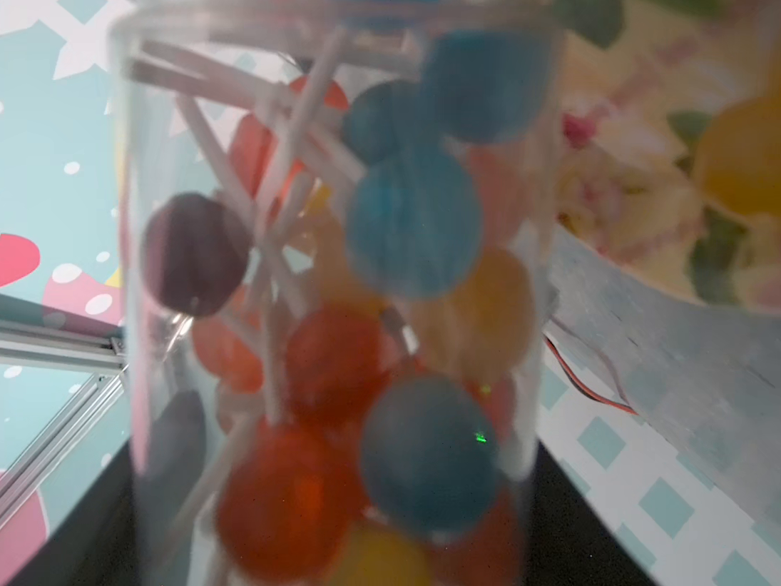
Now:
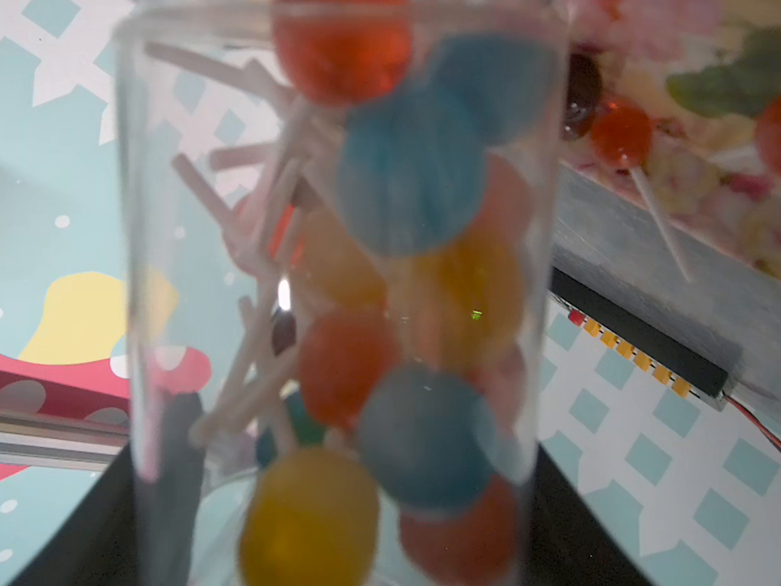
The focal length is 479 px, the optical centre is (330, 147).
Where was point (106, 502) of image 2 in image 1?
on the gripper
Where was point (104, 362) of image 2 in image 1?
out of view
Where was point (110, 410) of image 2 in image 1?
out of view
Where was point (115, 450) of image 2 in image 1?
out of view
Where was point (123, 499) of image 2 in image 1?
on the gripper
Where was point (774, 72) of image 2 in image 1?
out of view
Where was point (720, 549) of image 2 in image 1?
hidden
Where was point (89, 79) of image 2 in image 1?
out of view
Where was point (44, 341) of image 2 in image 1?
out of view
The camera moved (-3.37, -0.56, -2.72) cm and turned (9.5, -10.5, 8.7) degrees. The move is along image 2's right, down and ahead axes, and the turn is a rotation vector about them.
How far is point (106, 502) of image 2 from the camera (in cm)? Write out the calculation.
Match in image 1: it moves with the camera, so can't triangulate
Depth by eye ≈ 6.5 cm
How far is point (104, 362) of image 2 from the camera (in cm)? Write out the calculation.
Match in image 1: out of view, so can't triangulate
Depth by eye ≈ 51.0 cm
